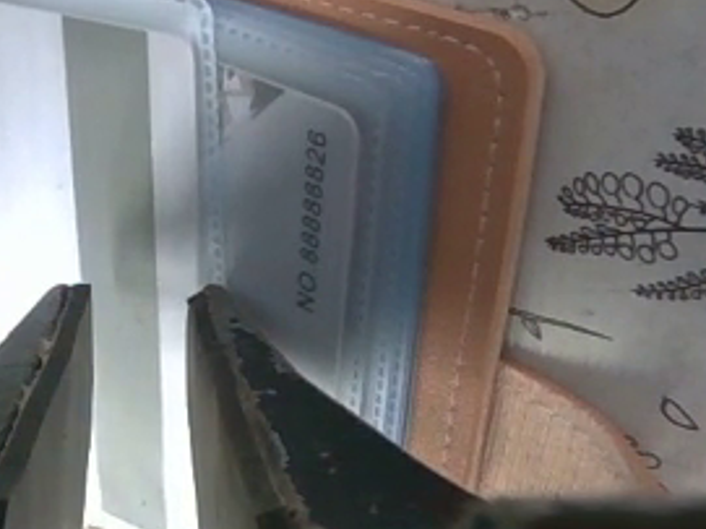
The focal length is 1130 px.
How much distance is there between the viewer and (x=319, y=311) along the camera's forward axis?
0.475ft

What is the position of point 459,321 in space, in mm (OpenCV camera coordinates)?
(12, 6, 137)

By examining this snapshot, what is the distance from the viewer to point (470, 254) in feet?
0.436

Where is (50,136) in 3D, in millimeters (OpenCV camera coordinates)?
(-42, -18, 151)

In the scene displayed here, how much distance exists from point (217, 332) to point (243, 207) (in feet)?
0.083

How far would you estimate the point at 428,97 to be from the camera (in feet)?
0.414

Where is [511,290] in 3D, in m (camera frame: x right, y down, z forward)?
(0.017, 0.003, 0.134)

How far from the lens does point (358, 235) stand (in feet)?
0.451

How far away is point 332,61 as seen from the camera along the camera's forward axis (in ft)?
0.423

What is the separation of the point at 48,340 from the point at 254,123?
0.038 meters

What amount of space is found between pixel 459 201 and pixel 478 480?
0.038 meters

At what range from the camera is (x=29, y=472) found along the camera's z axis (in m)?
0.086

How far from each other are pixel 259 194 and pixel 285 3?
24mm

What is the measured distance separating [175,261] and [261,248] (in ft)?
0.047

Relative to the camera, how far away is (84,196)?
6.06 inches

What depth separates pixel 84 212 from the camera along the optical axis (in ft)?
0.509

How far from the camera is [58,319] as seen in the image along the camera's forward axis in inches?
4.90
